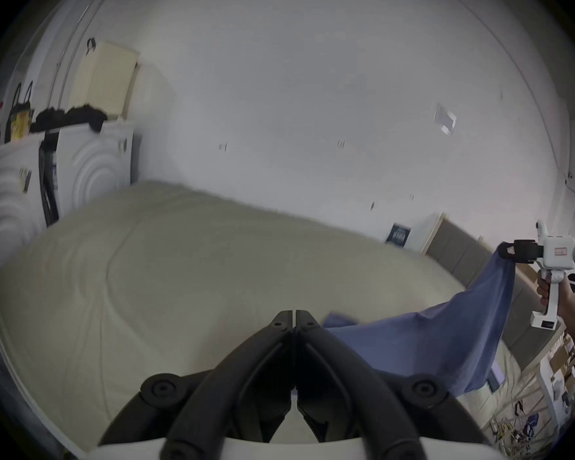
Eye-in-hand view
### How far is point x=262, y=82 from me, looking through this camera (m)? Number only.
0.807

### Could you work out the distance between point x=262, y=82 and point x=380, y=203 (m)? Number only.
1.026

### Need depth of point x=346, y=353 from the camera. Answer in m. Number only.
0.064

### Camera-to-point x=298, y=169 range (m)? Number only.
1.022

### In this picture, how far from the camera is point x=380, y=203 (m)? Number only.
1.107

